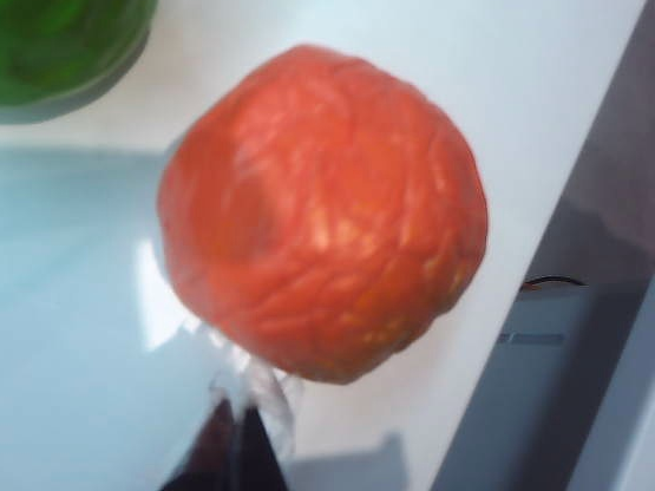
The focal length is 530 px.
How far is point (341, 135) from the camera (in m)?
0.095
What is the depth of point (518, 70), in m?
0.191
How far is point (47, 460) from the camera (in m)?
0.139
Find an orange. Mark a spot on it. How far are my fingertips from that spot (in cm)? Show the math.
Where the fingertips would meet: at (235, 424), depth ~ 9.5 cm
Orange: at (322, 208), depth ~ 9.2 cm
Ahead = object depth - fingertip depth = 9.2 - 9.5 = -0.3 cm
Right of the fingertips ~ 1.5 cm
Down from the fingertips ~ -3.8 cm
Distance = sqrt(ahead**2 + right**2 + down**2) = sqrt((-0.3)**2 + 1.5**2 + (-3.8)**2) = 4.1 cm
